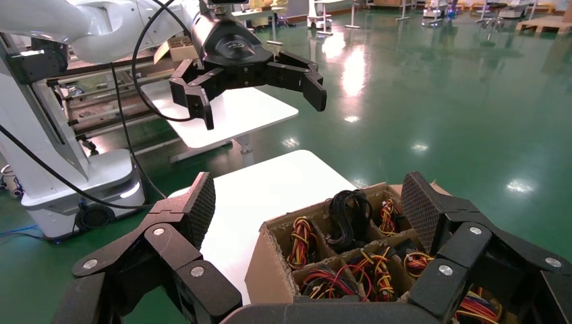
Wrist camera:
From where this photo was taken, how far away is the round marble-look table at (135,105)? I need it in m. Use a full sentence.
I don't see the round marble-look table anywhere in the frame.

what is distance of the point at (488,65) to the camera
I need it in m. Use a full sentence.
The camera sees the point at (488,65) at a depth of 3.7 meters.

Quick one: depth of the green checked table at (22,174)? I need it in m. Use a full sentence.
I don't see any green checked table in this image.

